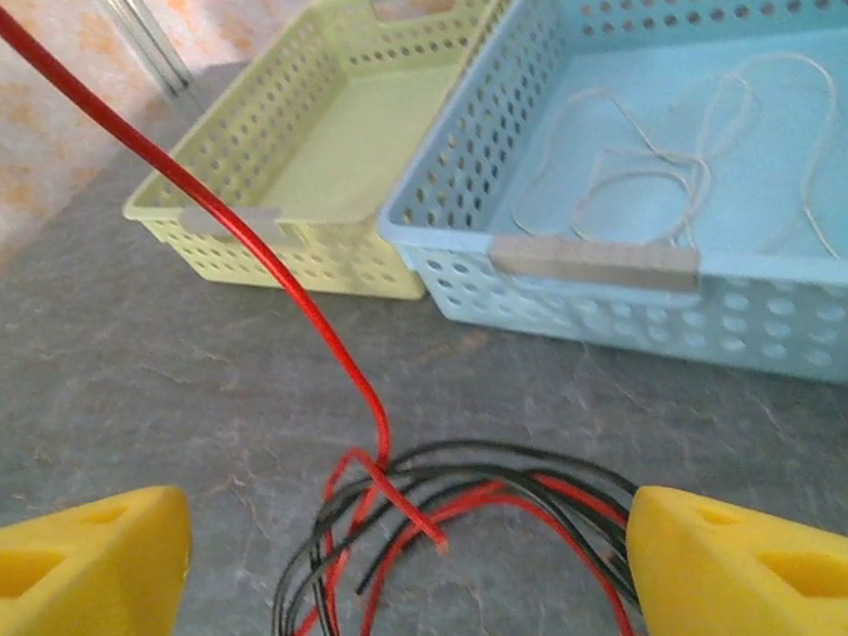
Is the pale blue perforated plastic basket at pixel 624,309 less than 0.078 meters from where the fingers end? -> No
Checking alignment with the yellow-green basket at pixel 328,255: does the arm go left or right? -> Left
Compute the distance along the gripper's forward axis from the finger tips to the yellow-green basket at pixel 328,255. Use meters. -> 0.249 meters
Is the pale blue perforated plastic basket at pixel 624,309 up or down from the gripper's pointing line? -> Down
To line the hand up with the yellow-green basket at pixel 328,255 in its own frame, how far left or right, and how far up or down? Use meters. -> Left by 0.047 meters, down by 0.055 meters
